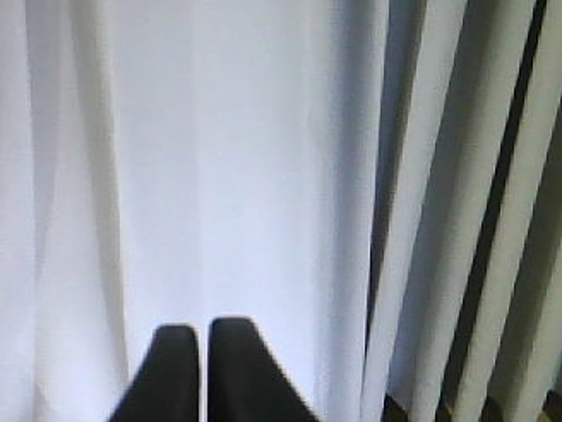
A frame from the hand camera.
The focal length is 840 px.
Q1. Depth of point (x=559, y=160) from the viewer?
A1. About 116.5 centimeters.

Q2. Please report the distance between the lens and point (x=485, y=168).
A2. About 109.7 centimeters.

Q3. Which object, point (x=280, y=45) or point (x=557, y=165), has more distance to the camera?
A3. Point (x=557, y=165).

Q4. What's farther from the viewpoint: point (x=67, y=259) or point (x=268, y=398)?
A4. Point (x=67, y=259).

